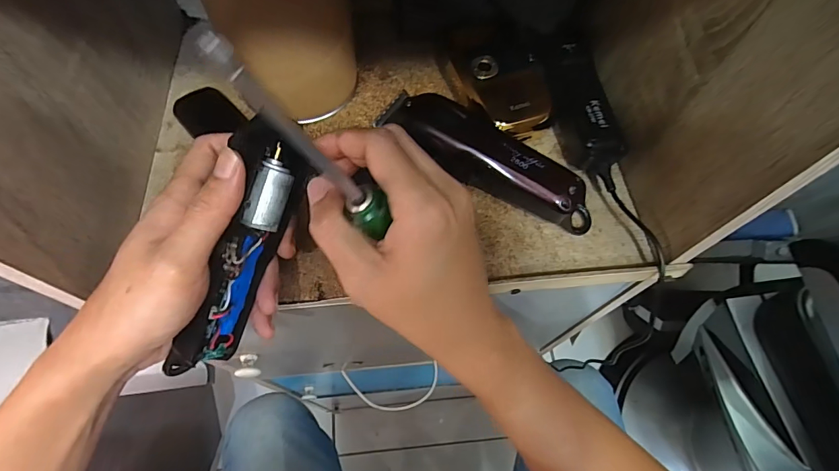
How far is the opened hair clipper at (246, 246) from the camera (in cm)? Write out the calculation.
Endpoints: (257, 116), (183, 372)
Real size ~ 16.1 cm
Size in pixels = sqrt((257 - 183)**2 + (372 - 116)**2) = 266 px
Focal length ~ 420 px
Depth = focal length * real size / size in pixels = 420 * 16.1 / 266 = 25.4 cm
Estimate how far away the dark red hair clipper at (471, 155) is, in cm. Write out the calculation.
Endpoints: (395, 99), (591, 224)
Real size ~ 17.6 cm
Size in pixels = sqrt((591 - 395)**2 + (224 - 99)**2) = 232 px
Depth = focal length * real size / size in pixels = 420 * 17.6 / 232 = 31.9 cm
